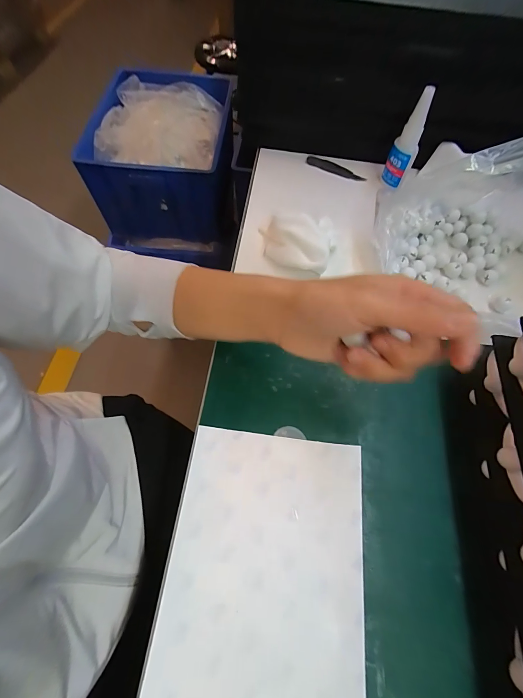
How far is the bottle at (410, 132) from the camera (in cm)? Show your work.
Endpoints: (434, 86), (388, 186)
Actual span ≈ 13.6 cm
Span in pixels = √((434 - 388)² + (186 - 86)²) = 110 px
Focal length ≈ 310 px
Depth = focal length × actual span / span in pixels = 310 × 13.6 / 110 = 38.3 cm
